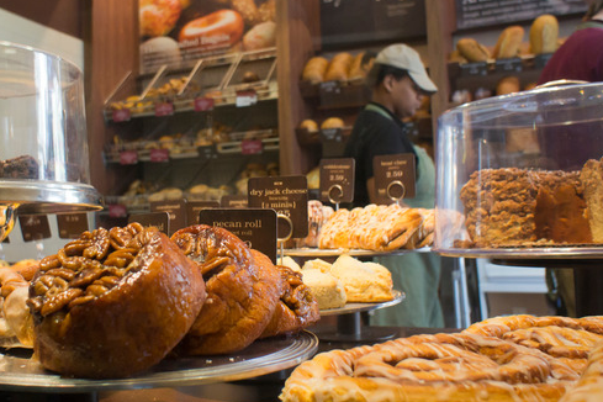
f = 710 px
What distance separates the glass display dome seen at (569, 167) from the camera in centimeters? 87.4 centimeters.
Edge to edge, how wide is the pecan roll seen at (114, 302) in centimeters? 11.4 centimeters.
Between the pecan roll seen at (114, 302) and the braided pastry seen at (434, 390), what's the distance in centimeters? 20.1 centimeters.
